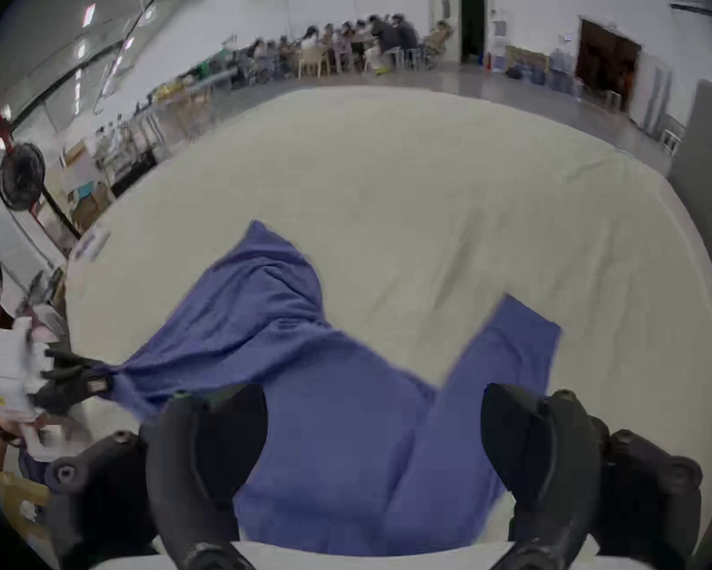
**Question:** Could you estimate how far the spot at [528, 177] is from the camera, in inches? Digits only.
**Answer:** 16.0

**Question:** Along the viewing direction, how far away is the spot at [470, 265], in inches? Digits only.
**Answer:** 12.0

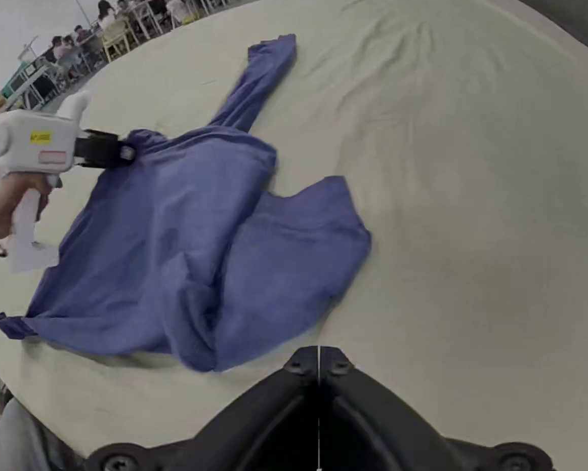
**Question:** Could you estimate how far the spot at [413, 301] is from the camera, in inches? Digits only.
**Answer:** 7.5

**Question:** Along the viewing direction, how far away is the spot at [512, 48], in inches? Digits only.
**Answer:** 13.1

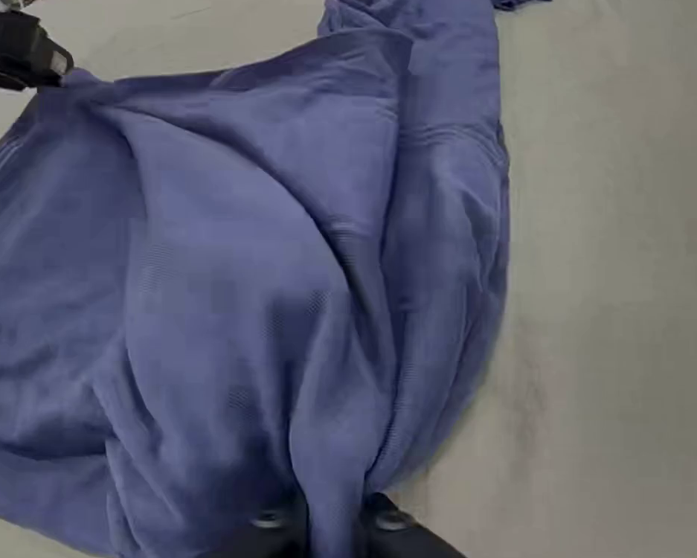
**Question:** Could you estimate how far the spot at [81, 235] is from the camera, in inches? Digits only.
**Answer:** 5.7

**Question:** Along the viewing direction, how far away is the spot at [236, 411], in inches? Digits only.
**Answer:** 3.8

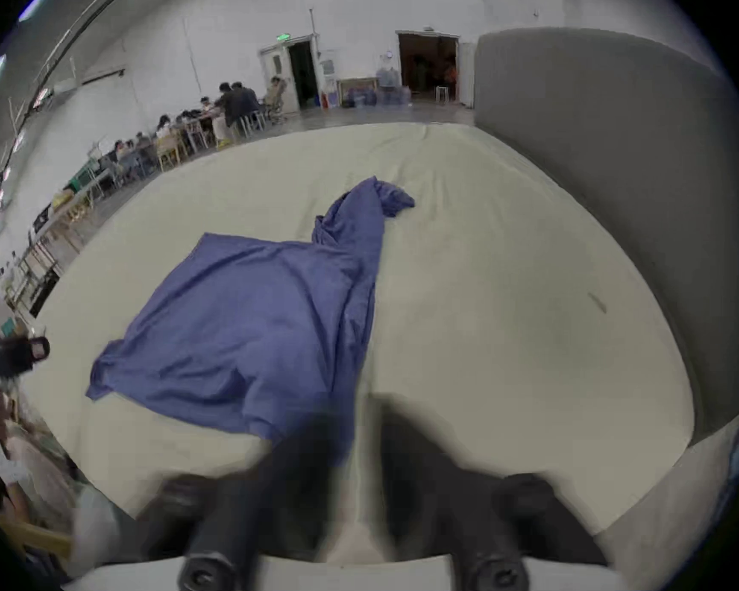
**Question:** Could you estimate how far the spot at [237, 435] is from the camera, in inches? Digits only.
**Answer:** 7.8

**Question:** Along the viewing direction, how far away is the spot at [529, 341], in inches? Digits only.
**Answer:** 10.0

